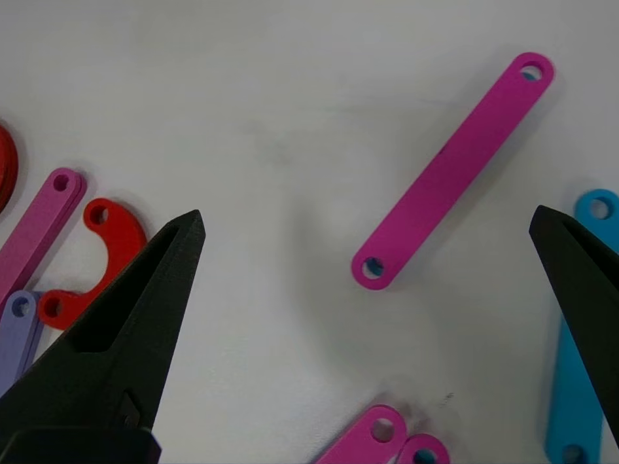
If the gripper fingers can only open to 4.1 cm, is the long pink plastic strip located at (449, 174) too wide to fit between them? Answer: no
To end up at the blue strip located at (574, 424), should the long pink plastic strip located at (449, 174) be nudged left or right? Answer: right
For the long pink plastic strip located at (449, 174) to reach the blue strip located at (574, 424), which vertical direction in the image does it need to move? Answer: down
